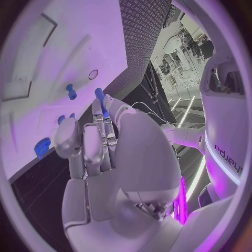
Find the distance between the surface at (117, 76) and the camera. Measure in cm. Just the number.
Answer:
20.8
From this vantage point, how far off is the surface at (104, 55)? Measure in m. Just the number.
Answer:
0.101
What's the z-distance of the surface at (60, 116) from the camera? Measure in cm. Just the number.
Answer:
12.9
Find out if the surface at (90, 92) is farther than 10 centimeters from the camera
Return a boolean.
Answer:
True
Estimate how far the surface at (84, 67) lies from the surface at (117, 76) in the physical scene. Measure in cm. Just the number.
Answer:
13.7
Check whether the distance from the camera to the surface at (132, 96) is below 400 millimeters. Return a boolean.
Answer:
False
